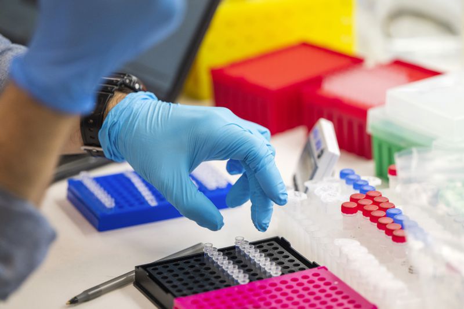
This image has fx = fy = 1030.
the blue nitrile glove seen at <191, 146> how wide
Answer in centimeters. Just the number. 8.4
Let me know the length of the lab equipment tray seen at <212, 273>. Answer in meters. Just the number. 0.136
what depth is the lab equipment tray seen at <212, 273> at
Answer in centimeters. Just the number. 77.1
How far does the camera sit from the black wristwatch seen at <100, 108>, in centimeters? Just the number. 86.7
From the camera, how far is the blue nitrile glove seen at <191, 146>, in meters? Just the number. 0.826
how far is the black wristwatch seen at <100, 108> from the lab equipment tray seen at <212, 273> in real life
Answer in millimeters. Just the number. 187
